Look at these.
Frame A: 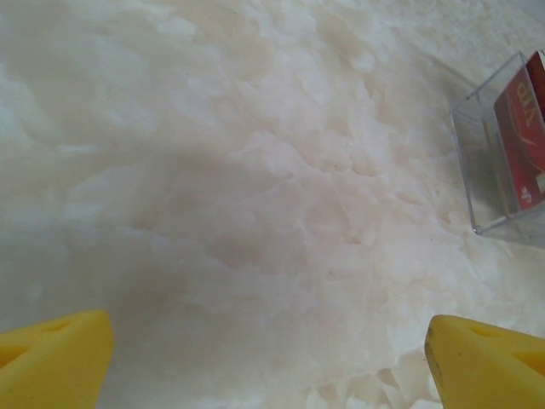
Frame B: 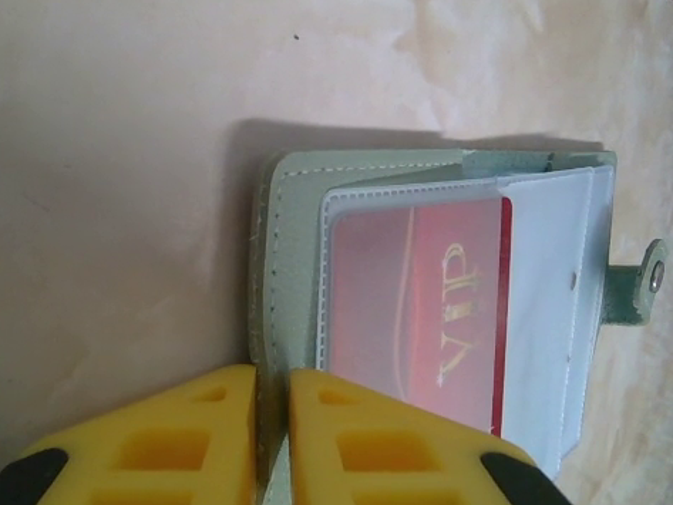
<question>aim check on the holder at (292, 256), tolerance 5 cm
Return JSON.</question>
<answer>{"result": true}</answer>
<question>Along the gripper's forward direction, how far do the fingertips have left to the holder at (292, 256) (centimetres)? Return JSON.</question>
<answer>{"result_cm": 0.8}</answer>
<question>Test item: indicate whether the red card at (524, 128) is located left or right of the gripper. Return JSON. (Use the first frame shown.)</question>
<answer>{"result": "right"}</answer>
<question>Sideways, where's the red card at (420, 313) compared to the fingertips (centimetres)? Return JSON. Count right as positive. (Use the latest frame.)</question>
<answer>{"right_cm": 3.0}</answer>
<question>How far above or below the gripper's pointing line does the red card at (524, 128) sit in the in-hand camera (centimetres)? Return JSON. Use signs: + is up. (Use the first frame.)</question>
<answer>{"up_cm": 2.5}</answer>
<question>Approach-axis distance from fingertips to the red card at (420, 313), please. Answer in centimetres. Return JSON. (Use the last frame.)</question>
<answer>{"result_cm": 2.3}</answer>
